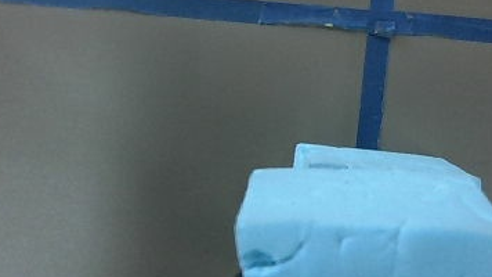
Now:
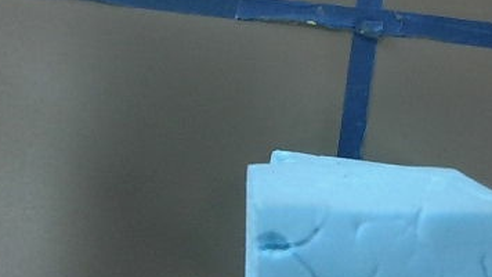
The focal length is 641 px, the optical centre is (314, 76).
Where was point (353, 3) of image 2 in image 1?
[366, 5]
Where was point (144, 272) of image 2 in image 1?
[181, 260]
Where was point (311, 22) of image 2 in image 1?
[329, 25]
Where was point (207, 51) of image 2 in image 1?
[234, 54]
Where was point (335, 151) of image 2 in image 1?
[354, 142]
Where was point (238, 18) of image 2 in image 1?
[261, 23]
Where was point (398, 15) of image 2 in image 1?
[409, 16]
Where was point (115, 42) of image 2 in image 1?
[149, 48]
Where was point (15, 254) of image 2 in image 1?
[63, 246]
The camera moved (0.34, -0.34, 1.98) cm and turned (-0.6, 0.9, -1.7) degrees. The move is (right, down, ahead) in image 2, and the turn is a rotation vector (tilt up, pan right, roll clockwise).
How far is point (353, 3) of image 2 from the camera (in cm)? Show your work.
In image 1: (366, 5)
Lens distortion: small
Corrected for the turn = (366, 5) rotated by (0.6, -0.9, 1.7) degrees = (358, 0)
Parallax in x = 358 - 353 = 5 px, too small to triangulate
Estimated depth ≈ 24.8 cm
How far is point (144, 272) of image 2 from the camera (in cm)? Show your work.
In image 1: (181, 260)
Lens distortion: small
Corrected for the turn = (181, 260) rotated by (0.6, -0.9, 1.7) degrees = (166, 249)
Parallax in y = 249 - 272 = -23 px
Pixels from centre = 249 - 76 = 173 px
Depth = (focal length · move down - pixels from centre · move ahead) / parallax = (641 · (-0.34) - 173 · 1.98) / (-23) = (-217.94 - 342.54) / (-23) = -560.48 / (-23) = 24.4 cm
